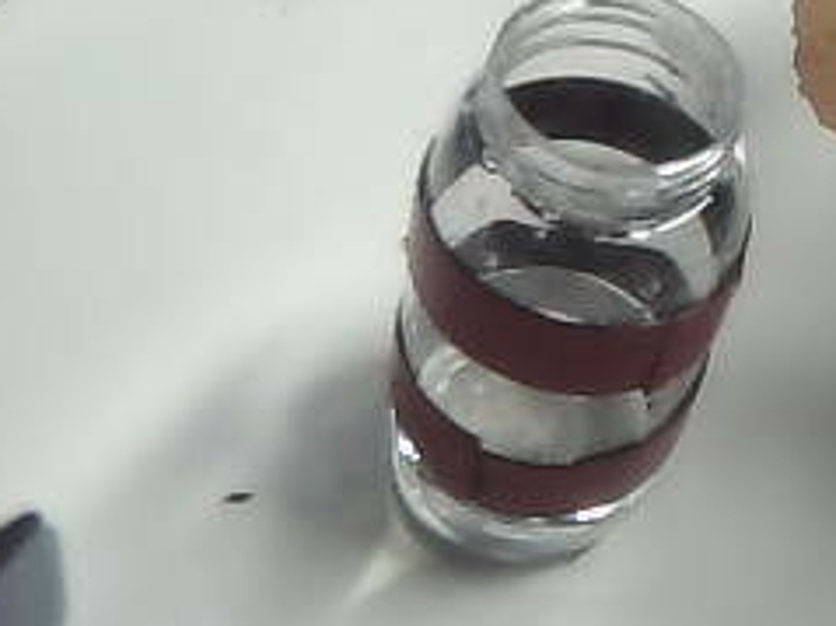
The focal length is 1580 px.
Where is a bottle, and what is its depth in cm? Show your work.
Position in the image: (585, 218)
Edge pixels: (410, 247), (724, 302)
Span in pixels = √((724 − 410)² + (302 − 247)²) = 319 px
True span ≈ 5.5 cm
Distance = focal length × true span / span in pixels = 1580 × 5.5 / 319 = 27.2 cm
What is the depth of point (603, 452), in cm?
29.7
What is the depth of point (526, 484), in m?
0.30
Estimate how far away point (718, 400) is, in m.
0.37
